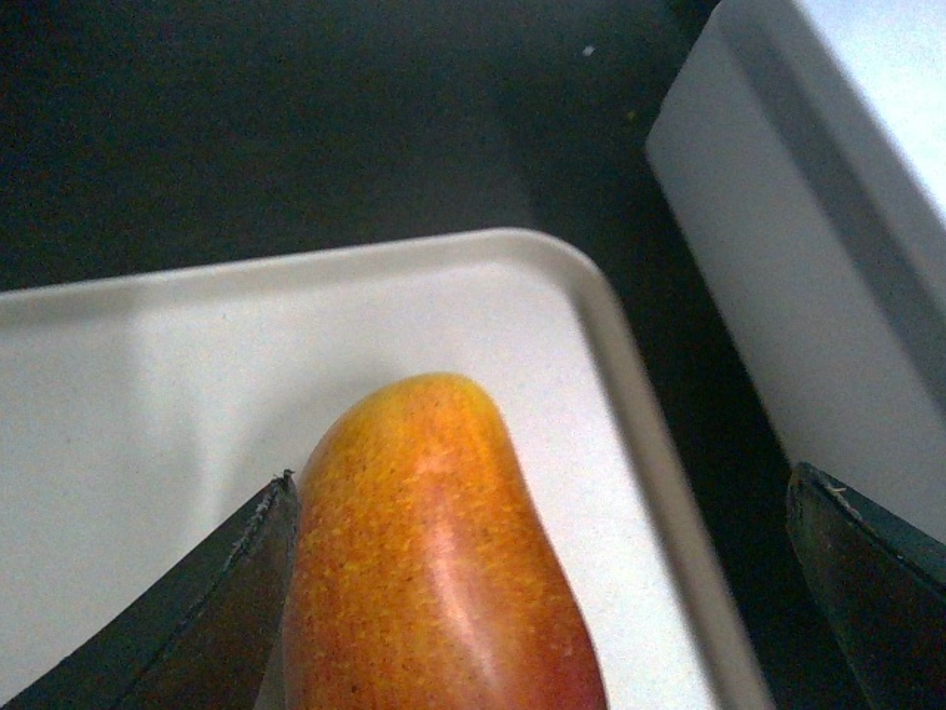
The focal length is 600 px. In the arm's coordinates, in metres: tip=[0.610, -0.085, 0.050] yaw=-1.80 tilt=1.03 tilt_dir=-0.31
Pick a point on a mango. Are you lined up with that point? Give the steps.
Mango: pixel (432, 599)
Spot straight below the gripper: (522, 528)
Error right in the image: about -0.017 m
Error up in the image: about -0.013 m
Image right, in the arm's axes = (cos(yaw), sin(yaw)) = (cos(-1.80), sin(-1.80)) = (-0.227, -0.974)
Image up, in the arm's axes = (-sin(yaw), cos(yaw)) = (0.974, -0.227)
Move = error right * image right + error up * image up = -0.017 * (-0.227, -0.974) + (-0.013) * (0.974, -0.227) = (-0.009, 0.020) m
New position = tip + move = (0.610, -0.085) + (-0.009, 0.020) = (0.601, -0.065) m
Length of the move = sqrt((-0.009)^2 + 0.020^2) = 0.022 m
Lined up (within 0.02 m)? 0.022 >= 0.02, so no
